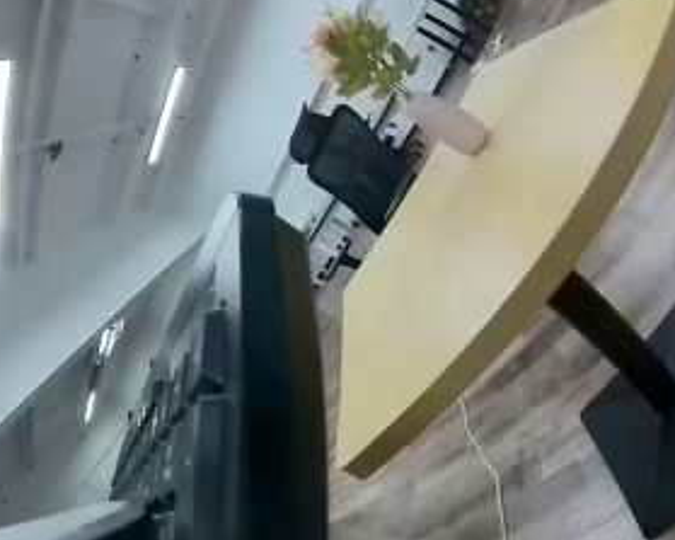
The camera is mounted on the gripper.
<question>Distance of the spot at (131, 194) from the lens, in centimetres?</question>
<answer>That's 481.1 cm.</answer>
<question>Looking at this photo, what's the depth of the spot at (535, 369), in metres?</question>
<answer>Depth: 1.252 m.</answer>
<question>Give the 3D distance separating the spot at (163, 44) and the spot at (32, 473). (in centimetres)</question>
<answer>Best guess: 645.4 cm.</answer>
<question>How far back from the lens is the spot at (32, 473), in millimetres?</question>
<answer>Maybe 3644 mm.</answer>
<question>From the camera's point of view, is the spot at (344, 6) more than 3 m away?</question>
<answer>yes</answer>
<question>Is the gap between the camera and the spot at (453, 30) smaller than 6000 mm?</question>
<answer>yes</answer>
